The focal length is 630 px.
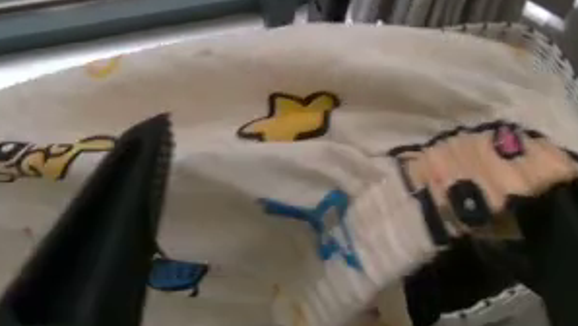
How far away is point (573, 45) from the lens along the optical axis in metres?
1.586

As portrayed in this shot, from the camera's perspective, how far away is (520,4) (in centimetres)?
148.1

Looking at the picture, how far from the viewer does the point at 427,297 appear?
2.472ft

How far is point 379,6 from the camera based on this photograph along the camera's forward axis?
1.398 metres

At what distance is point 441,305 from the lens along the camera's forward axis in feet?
2.525
